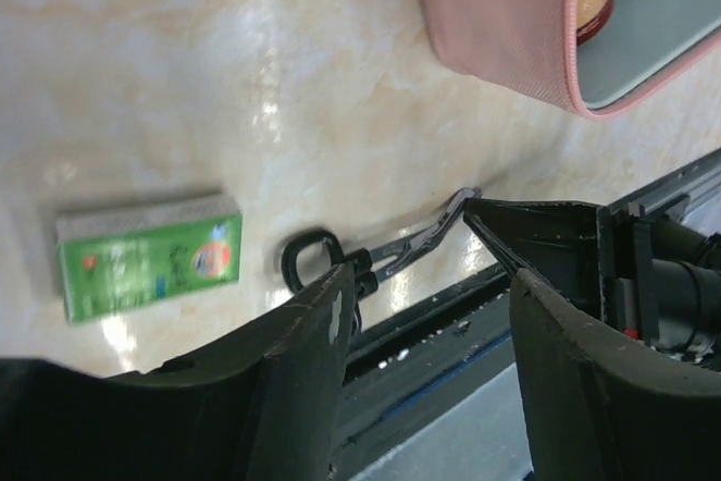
**Give the lateral move that would center the gripper on the small green box at x=140, y=255.**
left: 9.8 cm

**What is the depth gap between the gripper fingertips and the small green box at x=140, y=255, along the approach direction only?**
1.2 cm

